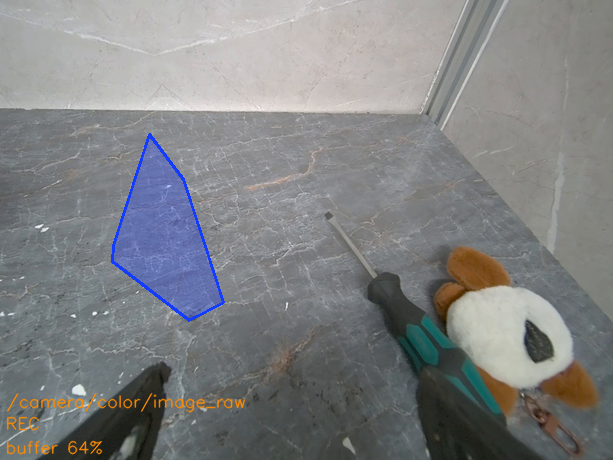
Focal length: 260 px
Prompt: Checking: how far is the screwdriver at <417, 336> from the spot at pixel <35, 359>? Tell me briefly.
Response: Roughly 24.4 cm.

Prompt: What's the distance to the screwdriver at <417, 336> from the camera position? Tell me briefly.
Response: I'd say 16.9 cm.

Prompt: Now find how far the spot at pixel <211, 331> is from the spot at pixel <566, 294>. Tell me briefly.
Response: Close to 30.2 cm.

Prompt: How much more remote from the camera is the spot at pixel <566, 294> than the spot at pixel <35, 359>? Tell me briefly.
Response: It's 7.7 cm farther away.

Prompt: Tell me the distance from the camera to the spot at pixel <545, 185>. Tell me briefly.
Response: Its depth is about 33.3 cm.

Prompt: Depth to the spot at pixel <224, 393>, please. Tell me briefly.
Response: The depth is 15.8 cm.

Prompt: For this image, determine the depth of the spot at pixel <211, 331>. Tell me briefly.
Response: Roughly 18.1 cm.

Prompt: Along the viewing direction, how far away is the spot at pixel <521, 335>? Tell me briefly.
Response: Close to 16.3 cm.

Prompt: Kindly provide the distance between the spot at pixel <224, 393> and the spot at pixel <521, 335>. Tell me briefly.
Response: Looks like 18.7 cm.

